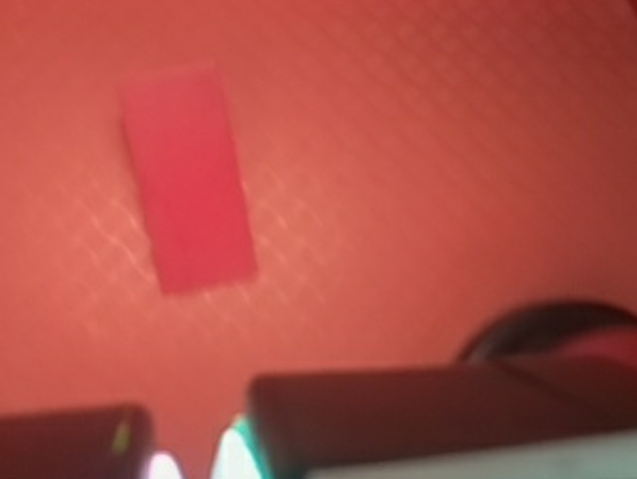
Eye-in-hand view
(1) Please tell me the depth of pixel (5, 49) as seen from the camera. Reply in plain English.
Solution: The picture puts pixel (5, 49) at a depth of 19.8 cm.
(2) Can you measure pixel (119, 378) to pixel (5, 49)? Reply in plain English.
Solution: The 3D distance between pixel (119, 378) and pixel (5, 49) comes to 10.9 cm.
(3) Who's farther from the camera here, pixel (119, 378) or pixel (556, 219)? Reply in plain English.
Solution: Looking at pixel (119, 378) and pixel (556, 219), the one further back is pixel (556, 219).
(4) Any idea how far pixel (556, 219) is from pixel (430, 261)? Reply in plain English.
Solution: In the real scene, pixel (556, 219) and pixel (430, 261) are separated by 4.5 cm, point to point.
